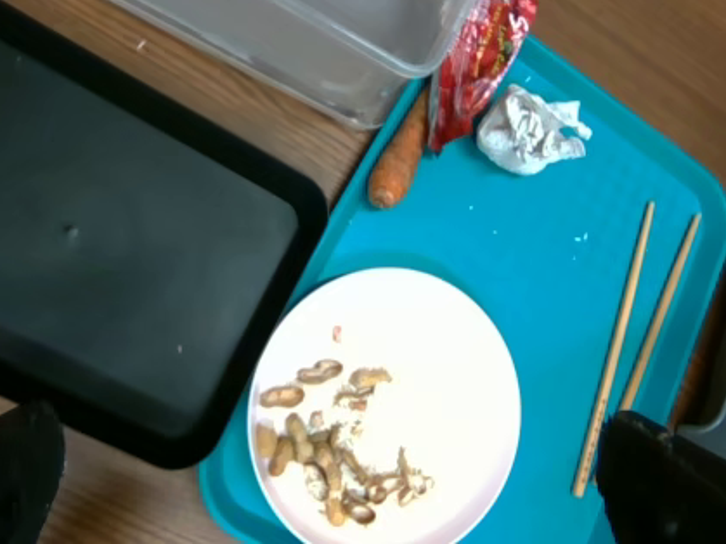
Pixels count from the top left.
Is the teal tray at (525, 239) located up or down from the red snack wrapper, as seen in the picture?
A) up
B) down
B)

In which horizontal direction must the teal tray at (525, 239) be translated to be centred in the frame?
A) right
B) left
B)

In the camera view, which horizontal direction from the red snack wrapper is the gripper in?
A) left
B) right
A)

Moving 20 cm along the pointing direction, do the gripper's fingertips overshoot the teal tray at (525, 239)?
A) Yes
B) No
B)

